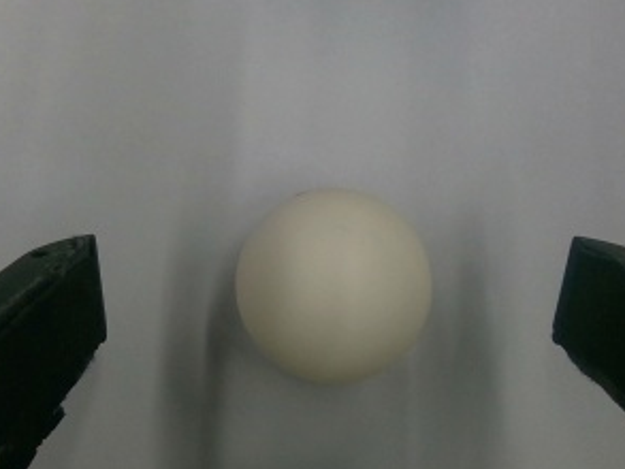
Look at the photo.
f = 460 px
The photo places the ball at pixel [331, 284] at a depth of 87mm.
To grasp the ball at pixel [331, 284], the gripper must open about 41mm.
